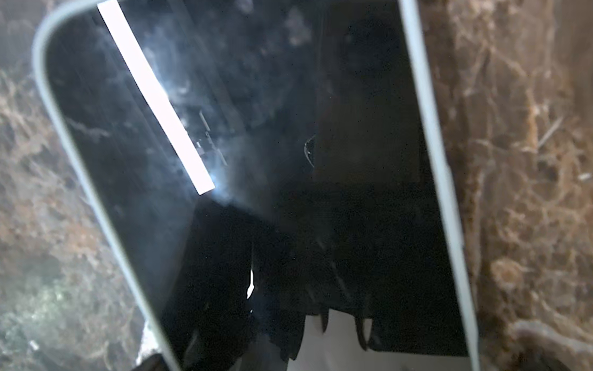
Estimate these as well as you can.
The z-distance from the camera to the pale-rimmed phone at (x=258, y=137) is 8 cm.
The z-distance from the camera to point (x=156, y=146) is 9 cm.
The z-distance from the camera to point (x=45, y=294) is 11 cm.
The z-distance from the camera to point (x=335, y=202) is 9 cm.
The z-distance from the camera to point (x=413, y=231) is 8 cm.
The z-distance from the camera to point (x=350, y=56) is 7 cm.
